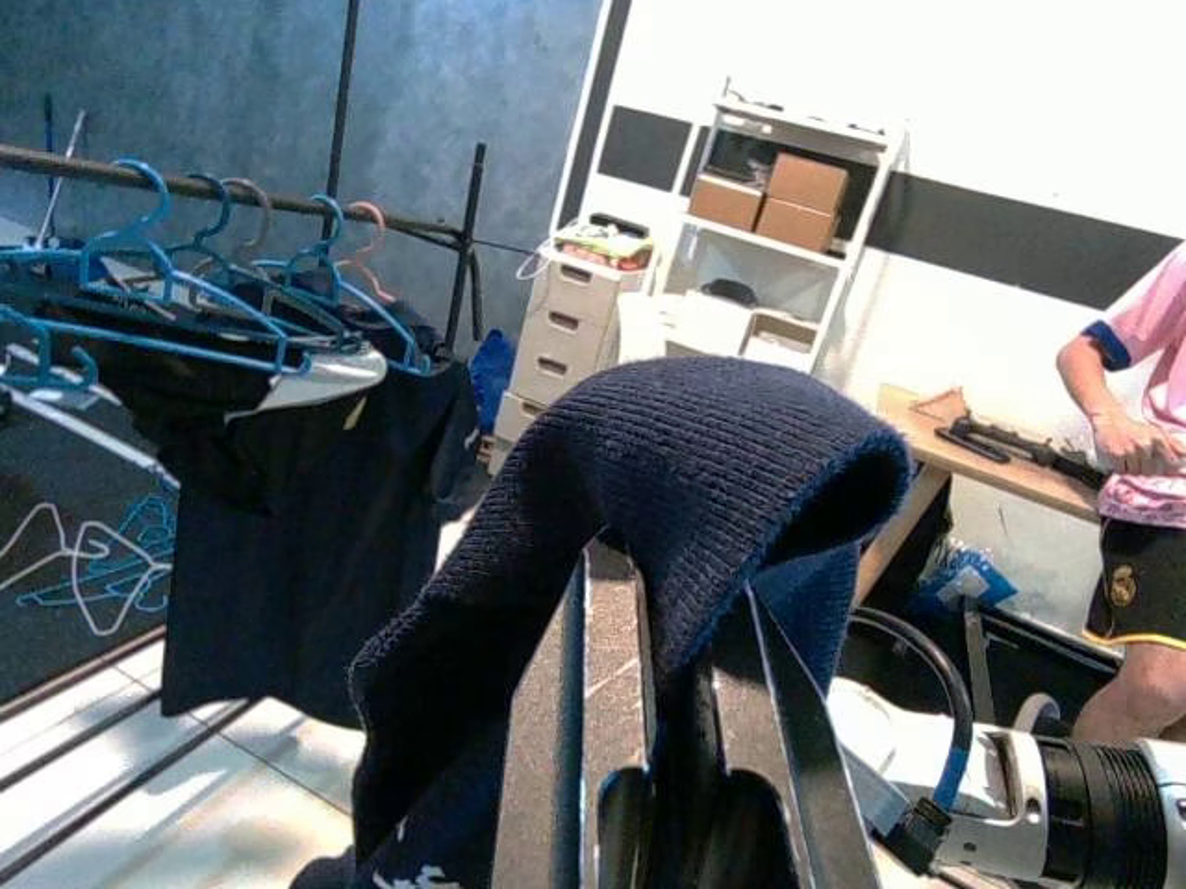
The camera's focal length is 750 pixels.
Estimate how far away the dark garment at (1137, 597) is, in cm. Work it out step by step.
Physical size ≈ 15.6 cm
Opposite edges: (1135, 641), (1141, 524)
Size in the image = sqrt((1141 - 1135)^2 + (641 - 524)^2) = 117 px
Depth = focal length * physical size / size in the image = 750 * 15.6 / 117 = 100.0 cm
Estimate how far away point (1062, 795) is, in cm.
31.1
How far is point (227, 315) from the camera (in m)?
0.81
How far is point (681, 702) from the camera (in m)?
0.07
